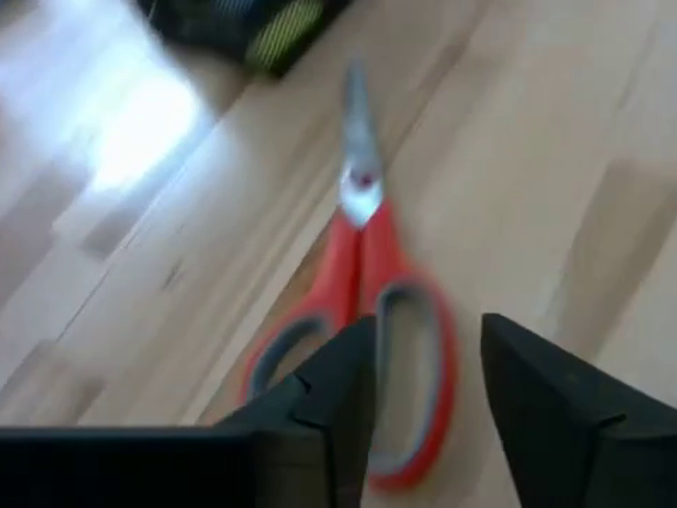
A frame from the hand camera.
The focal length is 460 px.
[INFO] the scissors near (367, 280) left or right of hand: Left
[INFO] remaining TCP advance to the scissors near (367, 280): 63 millimetres
